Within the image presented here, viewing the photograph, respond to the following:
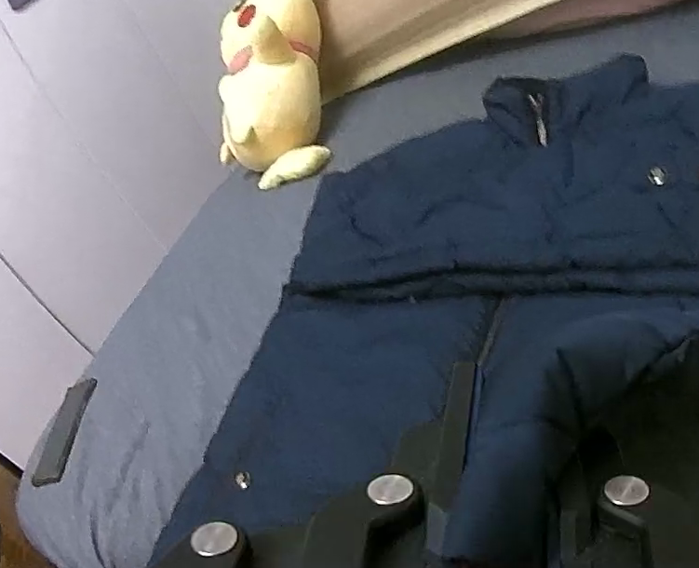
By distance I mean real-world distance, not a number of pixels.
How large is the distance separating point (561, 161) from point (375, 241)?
18.0 cm

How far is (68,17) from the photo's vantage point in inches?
55.07

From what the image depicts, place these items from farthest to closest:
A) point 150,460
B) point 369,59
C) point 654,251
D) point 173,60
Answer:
point 173,60 > point 369,59 > point 150,460 > point 654,251

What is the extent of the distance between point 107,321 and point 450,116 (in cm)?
120.9

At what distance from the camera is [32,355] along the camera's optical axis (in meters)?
1.325

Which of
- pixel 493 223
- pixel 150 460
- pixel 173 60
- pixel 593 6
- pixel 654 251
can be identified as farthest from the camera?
pixel 173 60

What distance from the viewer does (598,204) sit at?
15.33 inches

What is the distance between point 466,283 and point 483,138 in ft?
0.570

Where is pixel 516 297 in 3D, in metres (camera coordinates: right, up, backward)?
(0.119, -0.011, -0.397)

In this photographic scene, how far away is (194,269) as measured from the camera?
0.765 meters

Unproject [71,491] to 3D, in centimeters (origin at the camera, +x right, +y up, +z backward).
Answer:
(-32.6, -23.2, -56.3)

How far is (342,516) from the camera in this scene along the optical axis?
77 millimetres

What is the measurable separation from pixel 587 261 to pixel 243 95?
60.0cm

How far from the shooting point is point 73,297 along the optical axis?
4.727 ft

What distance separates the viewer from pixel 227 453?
0.443 metres

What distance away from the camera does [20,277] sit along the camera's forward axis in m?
1.320

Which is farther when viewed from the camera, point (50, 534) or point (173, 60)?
point (173, 60)

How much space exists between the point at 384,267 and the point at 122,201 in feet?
4.366

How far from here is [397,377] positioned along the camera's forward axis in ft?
1.311

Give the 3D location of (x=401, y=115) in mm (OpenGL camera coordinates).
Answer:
(69, 235, -776)

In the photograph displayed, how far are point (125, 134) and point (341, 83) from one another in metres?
0.921

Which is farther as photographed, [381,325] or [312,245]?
[312,245]

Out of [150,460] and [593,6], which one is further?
[593,6]
